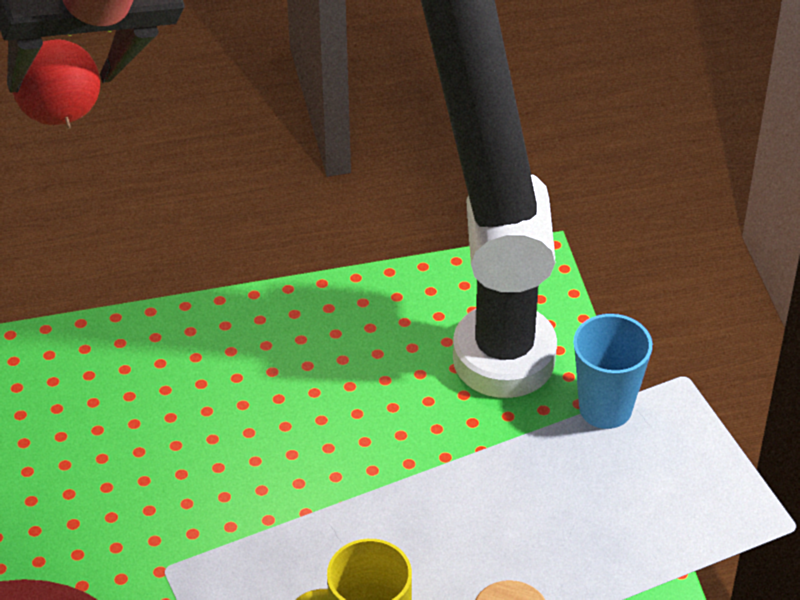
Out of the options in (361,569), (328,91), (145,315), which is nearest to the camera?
(361,569)

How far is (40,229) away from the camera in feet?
10.960

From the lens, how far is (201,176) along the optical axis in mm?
3423

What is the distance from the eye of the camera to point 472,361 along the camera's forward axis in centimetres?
199.1

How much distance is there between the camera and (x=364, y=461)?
1.953 metres

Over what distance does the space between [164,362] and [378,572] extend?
36.8 centimetres

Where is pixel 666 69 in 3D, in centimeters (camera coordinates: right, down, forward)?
(46.8, -40.5, 359.9)

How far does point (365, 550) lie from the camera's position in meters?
1.776

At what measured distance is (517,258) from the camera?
1.868 meters

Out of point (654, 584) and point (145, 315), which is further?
point (145, 315)

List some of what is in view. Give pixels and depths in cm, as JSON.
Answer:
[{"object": "cup", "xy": [610, 368], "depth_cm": 199.0}]

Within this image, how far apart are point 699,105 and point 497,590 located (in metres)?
1.955

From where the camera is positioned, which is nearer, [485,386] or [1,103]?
[485,386]

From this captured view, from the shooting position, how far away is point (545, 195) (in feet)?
6.259

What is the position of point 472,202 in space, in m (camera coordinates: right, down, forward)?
(0.066, -0.088, 1.856)

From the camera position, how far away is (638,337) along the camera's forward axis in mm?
1946

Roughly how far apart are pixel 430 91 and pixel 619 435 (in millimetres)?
1673

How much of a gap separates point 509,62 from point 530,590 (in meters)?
2.008
